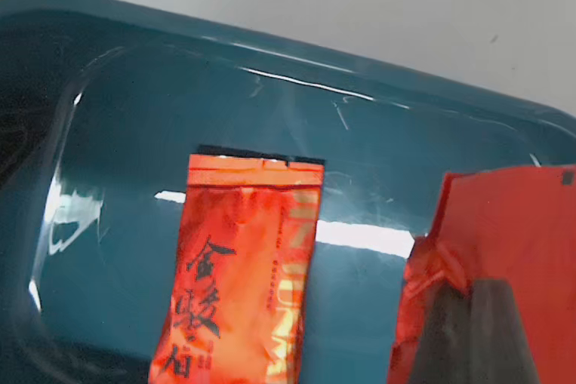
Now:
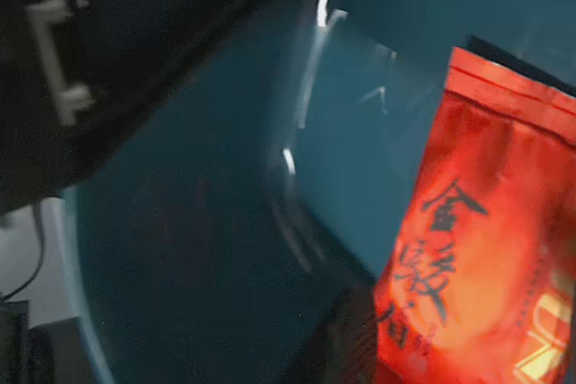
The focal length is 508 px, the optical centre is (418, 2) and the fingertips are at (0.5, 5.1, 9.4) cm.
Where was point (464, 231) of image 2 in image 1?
[220, 270]
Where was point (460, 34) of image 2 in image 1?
[189, 146]
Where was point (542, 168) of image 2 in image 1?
[265, 208]
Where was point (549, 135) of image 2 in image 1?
[265, 187]
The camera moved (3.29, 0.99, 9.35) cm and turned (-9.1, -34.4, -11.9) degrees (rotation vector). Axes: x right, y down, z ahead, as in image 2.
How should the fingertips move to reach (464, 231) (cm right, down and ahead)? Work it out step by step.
In image 1: (220, 270)
Lens distortion: small, but non-square pixels can throw off triangulation
Depth ~ 11.2 cm
Right of the camera ~ 1.0 cm
Down from the camera ~ 4.7 cm
Offset = (right, down, depth) - fingertips = (1.0, 4.7, 11.2) - (0.5, 5.1, 9.4) = (0.5, -0.4, 1.8) cm
Between the fingers? no
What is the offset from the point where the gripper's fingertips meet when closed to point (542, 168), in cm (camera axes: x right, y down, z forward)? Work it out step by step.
In image 1: (265, 208)
Lens distortion: small, but non-square pixels can throw off triangulation
Depth ~ 11.8 cm
Right of the camera ~ 2.9 cm
Down from the camera ~ 3.6 cm
Offset = (right, down, depth) - fingertips = (2.9, 3.6, 11.8) - (0.5, 5.1, 9.4) = (2.4, -1.5, 2.4) cm
Between the fingers? no
